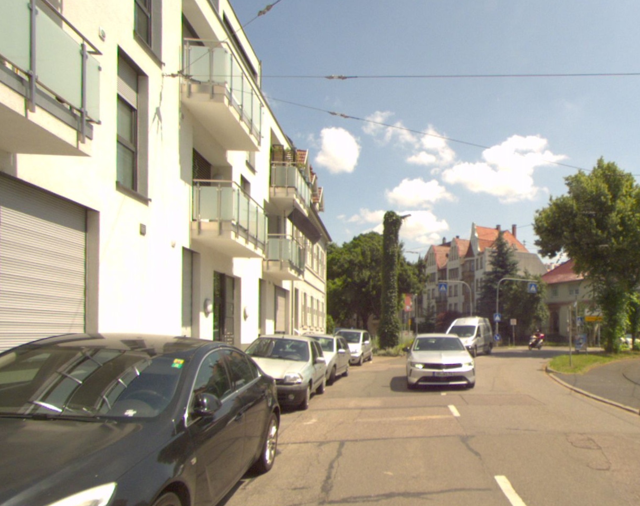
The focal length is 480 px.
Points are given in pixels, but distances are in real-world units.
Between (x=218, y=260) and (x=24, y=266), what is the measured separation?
6904 millimetres

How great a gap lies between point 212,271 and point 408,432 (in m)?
8.38

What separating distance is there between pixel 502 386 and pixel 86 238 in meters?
10.4

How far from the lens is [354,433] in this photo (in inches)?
298

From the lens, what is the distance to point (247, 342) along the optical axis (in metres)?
17.1

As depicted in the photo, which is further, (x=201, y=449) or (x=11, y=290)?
(x=11, y=290)

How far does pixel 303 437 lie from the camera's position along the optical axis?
7627 mm

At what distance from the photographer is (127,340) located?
10.1 meters

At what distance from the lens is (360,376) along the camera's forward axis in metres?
17.3

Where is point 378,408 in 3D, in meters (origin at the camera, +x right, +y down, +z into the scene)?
(1.26, 3.26, 9.87)

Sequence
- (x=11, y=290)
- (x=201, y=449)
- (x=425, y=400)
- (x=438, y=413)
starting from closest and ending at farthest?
(x=201, y=449)
(x=11, y=290)
(x=438, y=413)
(x=425, y=400)

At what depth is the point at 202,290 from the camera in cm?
1362

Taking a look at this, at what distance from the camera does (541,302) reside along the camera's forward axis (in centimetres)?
5359

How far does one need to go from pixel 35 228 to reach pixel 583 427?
29.8 feet

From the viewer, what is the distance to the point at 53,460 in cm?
302

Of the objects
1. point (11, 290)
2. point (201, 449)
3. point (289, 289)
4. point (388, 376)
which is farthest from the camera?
point (289, 289)

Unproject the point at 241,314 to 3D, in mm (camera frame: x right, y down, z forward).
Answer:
(-2262, 2022, 16627)

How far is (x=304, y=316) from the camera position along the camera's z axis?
1062 inches

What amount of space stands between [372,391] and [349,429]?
486 centimetres

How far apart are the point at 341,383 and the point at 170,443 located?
1243 cm

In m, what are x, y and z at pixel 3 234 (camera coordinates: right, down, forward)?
(-3.96, -0.14, 7.86)

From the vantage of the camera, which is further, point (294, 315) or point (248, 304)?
point (294, 315)

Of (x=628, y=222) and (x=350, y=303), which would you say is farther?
(x=350, y=303)
